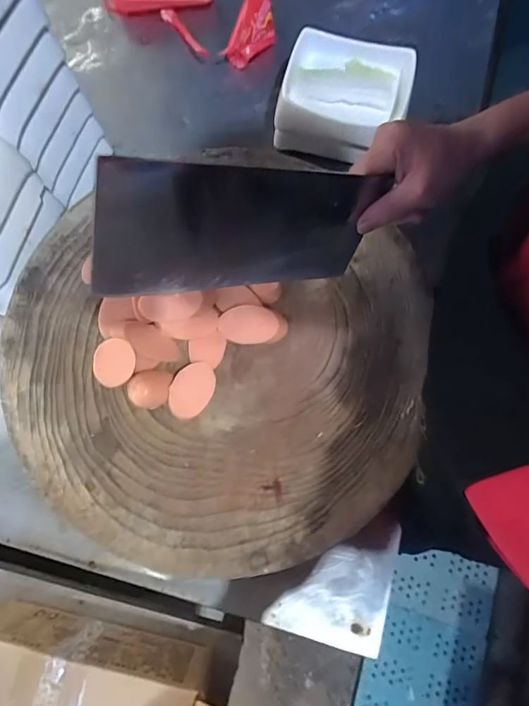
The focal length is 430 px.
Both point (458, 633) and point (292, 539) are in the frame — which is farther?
point (458, 633)

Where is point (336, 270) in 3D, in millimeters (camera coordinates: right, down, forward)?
(67, -77, 403)

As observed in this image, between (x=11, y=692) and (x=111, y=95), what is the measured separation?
611 mm

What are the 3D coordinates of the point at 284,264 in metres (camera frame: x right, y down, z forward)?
(0.017, -0.074, 0.359)

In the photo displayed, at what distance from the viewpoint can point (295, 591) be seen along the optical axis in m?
0.449

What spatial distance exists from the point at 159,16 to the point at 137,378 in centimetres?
52.3

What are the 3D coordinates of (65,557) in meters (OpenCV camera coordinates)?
(-0.212, 0.217, 0.456)

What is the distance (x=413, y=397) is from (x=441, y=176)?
0.606ft

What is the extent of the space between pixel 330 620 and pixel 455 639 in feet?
2.888

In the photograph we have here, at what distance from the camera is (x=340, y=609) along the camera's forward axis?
44.3cm

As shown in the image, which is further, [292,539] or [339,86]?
[339,86]

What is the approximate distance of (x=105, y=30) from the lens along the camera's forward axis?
1.939ft

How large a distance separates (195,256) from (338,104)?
1.148ft

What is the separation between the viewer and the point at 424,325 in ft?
1.333

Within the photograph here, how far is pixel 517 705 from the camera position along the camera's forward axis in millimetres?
1010

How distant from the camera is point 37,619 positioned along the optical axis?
395 millimetres

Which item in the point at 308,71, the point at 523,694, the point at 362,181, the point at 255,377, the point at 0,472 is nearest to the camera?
the point at 362,181

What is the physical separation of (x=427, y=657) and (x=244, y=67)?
4.316ft

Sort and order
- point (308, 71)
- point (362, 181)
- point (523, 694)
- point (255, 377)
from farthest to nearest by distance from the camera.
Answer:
point (523, 694), point (308, 71), point (255, 377), point (362, 181)

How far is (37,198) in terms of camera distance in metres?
0.426

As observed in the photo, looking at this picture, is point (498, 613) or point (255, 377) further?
point (498, 613)

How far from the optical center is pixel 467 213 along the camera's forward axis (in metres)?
0.398

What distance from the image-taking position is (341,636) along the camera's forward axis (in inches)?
17.17
